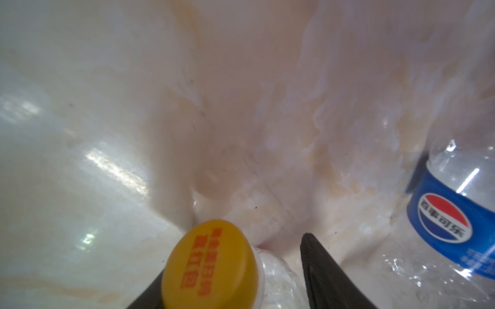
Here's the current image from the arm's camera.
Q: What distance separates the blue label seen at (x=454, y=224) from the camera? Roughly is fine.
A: 4 inches
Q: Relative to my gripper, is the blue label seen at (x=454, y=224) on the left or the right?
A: right
